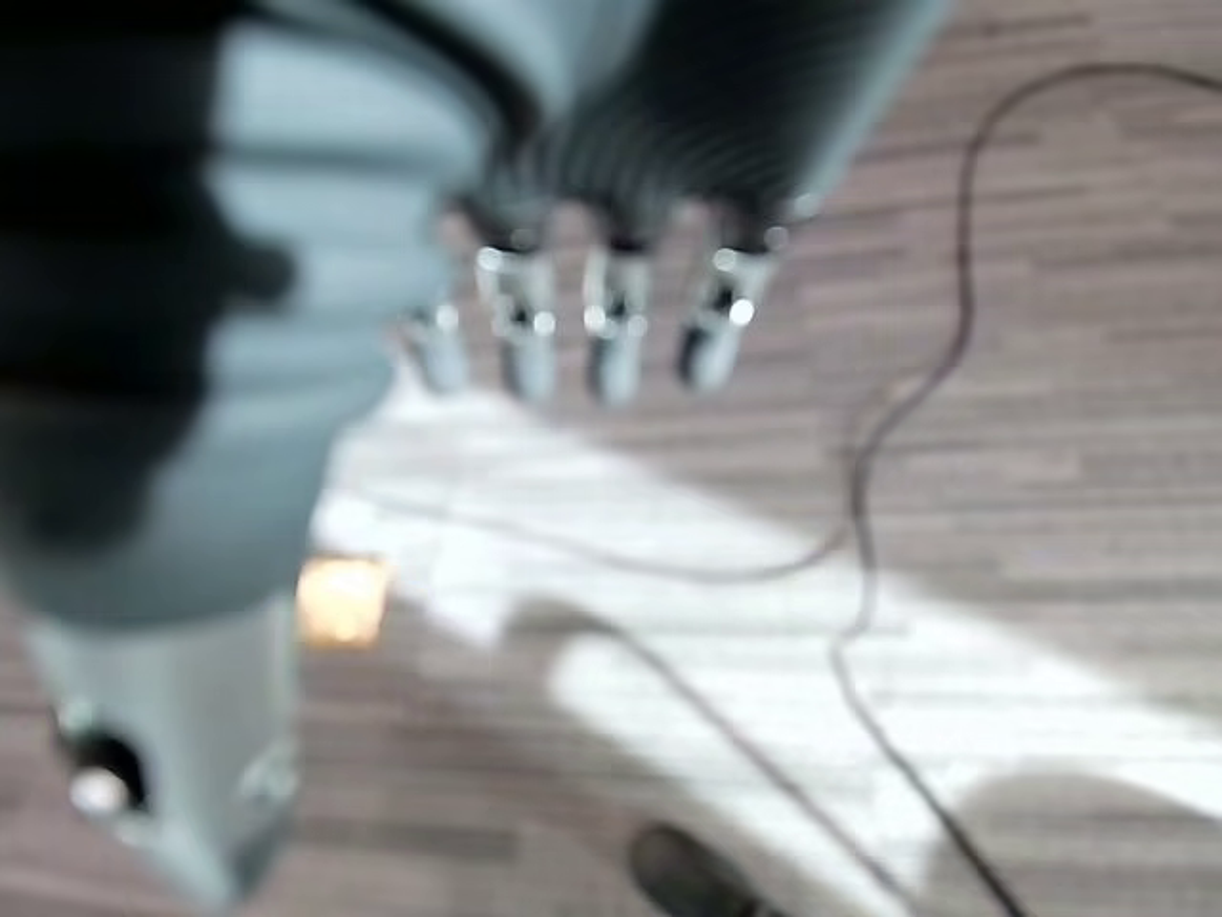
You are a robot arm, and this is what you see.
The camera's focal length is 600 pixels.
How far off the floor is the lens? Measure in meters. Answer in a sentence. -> It's 0.553 meters up.
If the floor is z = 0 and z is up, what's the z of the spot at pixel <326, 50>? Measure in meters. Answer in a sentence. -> Its height is 0.528 meters.
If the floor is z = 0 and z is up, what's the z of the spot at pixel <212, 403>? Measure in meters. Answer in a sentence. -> It's 0.511 meters up.
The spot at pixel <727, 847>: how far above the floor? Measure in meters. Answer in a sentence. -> It's 0.000 meters up.
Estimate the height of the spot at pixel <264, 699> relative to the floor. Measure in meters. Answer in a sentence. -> Its height is 0.463 meters.
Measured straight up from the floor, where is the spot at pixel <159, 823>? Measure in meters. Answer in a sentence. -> Its height is 0.457 meters.
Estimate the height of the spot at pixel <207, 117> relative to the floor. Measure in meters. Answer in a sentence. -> It's 0.528 meters up.
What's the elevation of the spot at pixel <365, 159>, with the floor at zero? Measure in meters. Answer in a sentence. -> It's 0.519 meters up.
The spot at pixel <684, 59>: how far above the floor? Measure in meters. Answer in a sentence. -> Its height is 0.510 meters.
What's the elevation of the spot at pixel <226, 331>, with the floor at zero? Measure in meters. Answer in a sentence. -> It's 0.515 meters up.
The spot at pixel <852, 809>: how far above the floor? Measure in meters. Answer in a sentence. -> Its height is 0.000 meters.
